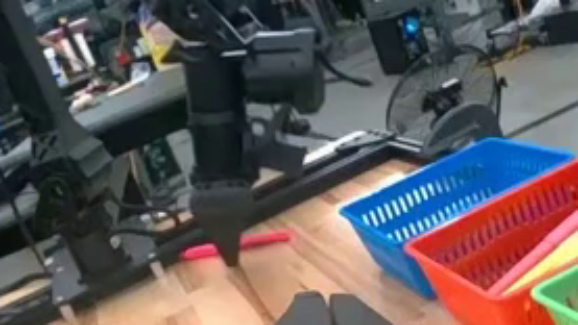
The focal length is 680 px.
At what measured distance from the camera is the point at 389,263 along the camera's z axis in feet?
1.696

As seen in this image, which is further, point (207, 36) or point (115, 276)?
point (115, 276)

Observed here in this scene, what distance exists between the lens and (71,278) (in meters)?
0.747

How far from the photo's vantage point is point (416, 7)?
540.2 cm

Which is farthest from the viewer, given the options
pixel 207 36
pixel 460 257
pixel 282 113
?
pixel 282 113

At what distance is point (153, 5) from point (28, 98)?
179 millimetres

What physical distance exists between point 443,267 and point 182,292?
0.331m

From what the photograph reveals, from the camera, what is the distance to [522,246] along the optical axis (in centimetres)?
47.4

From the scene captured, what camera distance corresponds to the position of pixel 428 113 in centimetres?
310.0

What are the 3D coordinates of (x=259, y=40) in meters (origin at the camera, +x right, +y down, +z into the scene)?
(-0.028, -0.111, 0.628)

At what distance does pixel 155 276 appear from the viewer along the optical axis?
74.2 cm

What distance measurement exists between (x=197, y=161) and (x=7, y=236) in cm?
54.3

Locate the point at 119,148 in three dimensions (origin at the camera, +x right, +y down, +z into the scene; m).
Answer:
(-0.263, -0.020, 1.040)

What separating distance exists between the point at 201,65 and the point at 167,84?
1.866 ft

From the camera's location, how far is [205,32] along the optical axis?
0.614 meters

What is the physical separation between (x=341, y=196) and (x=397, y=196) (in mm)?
211

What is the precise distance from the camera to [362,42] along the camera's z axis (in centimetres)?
609.7

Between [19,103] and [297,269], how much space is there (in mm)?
335

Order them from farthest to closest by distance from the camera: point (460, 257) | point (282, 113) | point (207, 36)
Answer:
point (282, 113), point (207, 36), point (460, 257)

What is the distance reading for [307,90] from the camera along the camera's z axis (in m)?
0.620

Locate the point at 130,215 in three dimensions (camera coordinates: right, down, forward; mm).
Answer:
(-194, 65, 812)

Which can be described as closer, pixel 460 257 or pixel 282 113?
pixel 460 257
